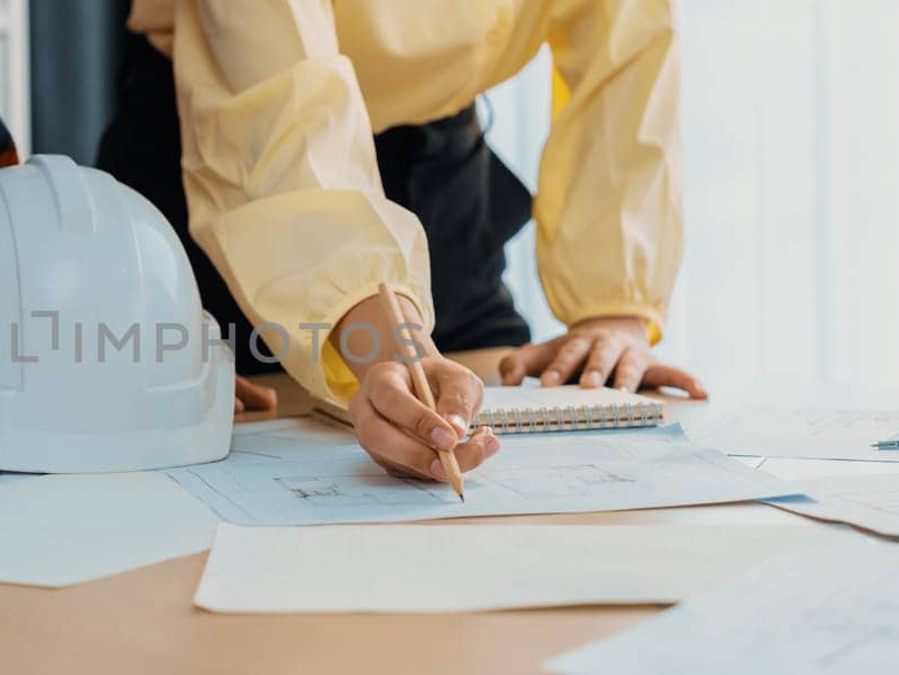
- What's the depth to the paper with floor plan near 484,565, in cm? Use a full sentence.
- From where the picture was taken, the paper with floor plan near 484,565 is about 109.3 centimetres away.
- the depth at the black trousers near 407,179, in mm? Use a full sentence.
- The distance between the lens and the black trousers near 407,179 is 1958 millimetres.
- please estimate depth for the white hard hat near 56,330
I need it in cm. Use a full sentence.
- Relative to the camera, the white hard hat near 56,330 sits at a depth of 134.9 centimetres.
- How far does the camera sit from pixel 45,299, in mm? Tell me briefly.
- Pixel 45,299 lies at roughly 1351 millimetres from the camera.
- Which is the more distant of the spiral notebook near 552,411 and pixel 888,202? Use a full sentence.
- For the spiral notebook near 552,411 versus pixel 888,202, the deeper object is pixel 888,202.
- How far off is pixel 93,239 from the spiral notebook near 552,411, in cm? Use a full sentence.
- Taking depth into account, the spiral notebook near 552,411 and pixel 93,239 are 35.0 centimetres apart.
